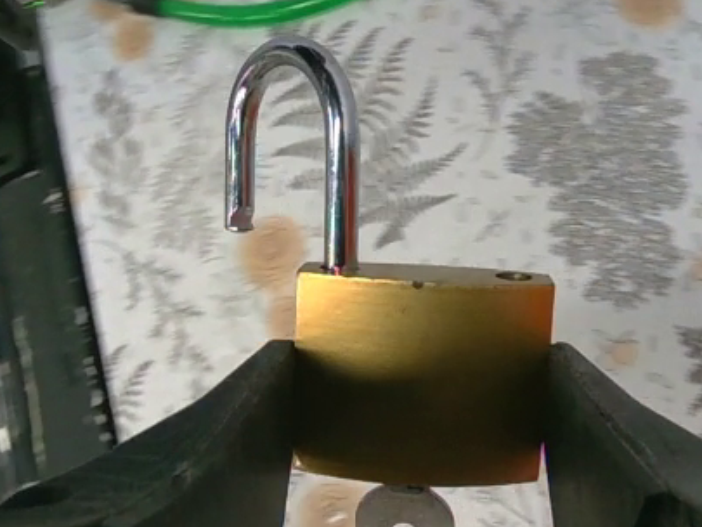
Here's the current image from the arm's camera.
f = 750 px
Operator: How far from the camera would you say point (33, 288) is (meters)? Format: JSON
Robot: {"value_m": 0.467}
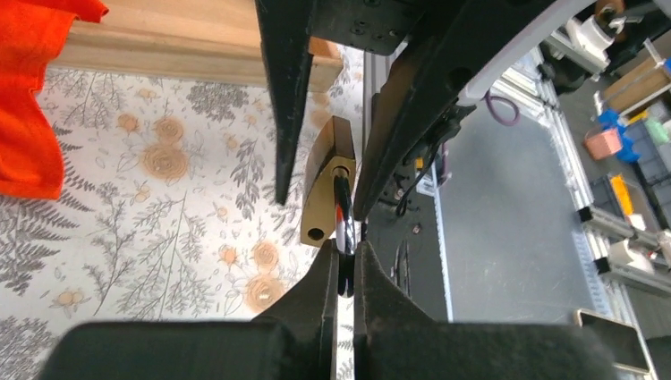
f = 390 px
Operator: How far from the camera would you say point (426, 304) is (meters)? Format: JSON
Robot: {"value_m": 0.469}
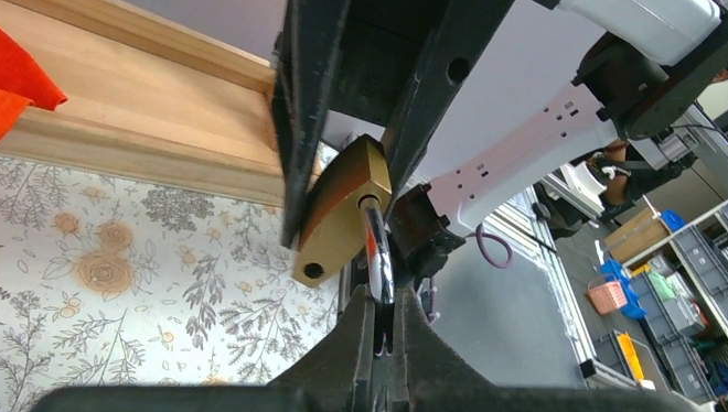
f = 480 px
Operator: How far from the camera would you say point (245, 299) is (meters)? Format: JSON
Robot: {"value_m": 0.486}
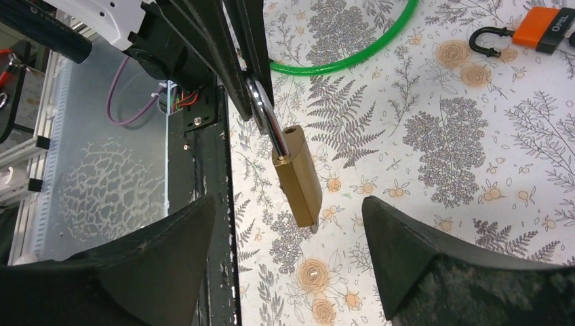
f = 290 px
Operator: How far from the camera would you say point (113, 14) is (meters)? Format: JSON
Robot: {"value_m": 0.373}
